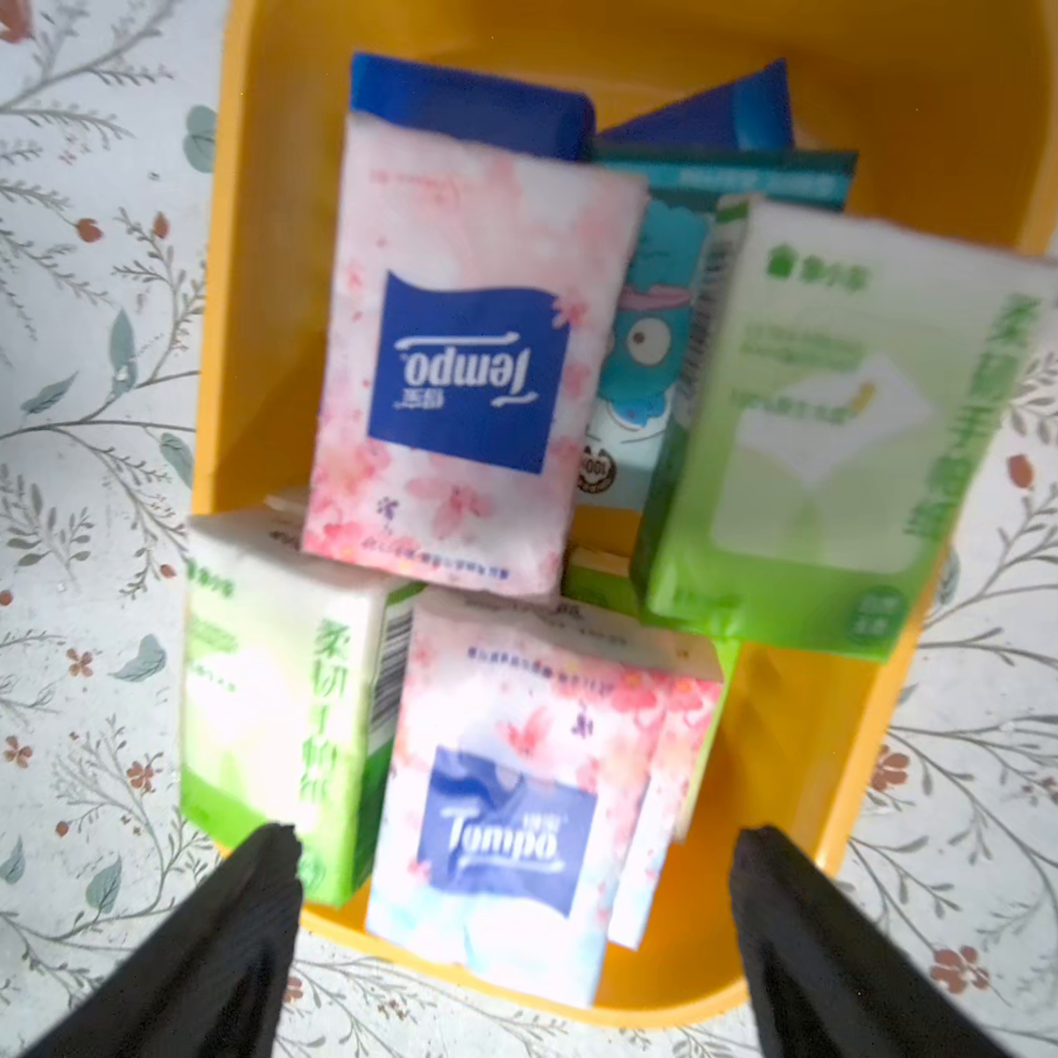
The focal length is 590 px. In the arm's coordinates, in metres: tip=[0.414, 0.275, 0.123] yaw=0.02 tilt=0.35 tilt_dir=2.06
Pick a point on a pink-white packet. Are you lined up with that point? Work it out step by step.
Pink-white packet: pixel (487, 240)
Spot straight below the gripper: (542, 784)
Gap right in the picture ≈ -0.010 m
Gap up in the picture ≈ 0.093 m
Picture right, in the arm's axes = (cos(yaw), sin(yaw)) = (cos(0.02), sin(0.02)) = (1.000, 0.020)
Picture up, in the arm's axes = (-sin(yaw), cos(yaw)) = (-0.020, 1.000)
Move = gap right · picture right + gap up · picture up = -0.010 · (1.000, 0.020) + 0.093 · (-0.020, 1.000) = (-0.012, 0.093) m
New position = tip + move = (0.414, 0.275) + (-0.012, 0.093) = (0.402, 0.368) m
Length of the move = √((-0.012)² + 0.093²) = 0.094 m
Lined up (within 0.02 m)? 0.094 ≥ 0.02, so no
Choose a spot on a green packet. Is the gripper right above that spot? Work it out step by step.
Green packet: pixel (862, 339)
Spot straight below the gripper: (542, 784)
Gap right in the picture ≈ 0.052 m
Gap up in the picture ≈ 0.078 m
Picture right, in the arm's axes = (cos(yaw), sin(yaw)) = (cos(0.02), sin(0.02)) = (1.000, 0.020)
Picture up, in the arm's axes = (-sin(yaw), cos(yaw)) = (-0.020, 1.000)
Move = gap right · picture right + gap up · picture up = 0.052 · (1.000, 0.020) + 0.078 · (-0.020, 1.000) = (0.050, 0.079) m
New position = tip + move = (0.414, 0.275) + (0.050, 0.079) = (0.464, 0.354) m
Length of the move = √(0.050² + 0.079²) = 0.093 m
Lined up (within 0.02 m)? 0.093 ≥ 0.02, so no
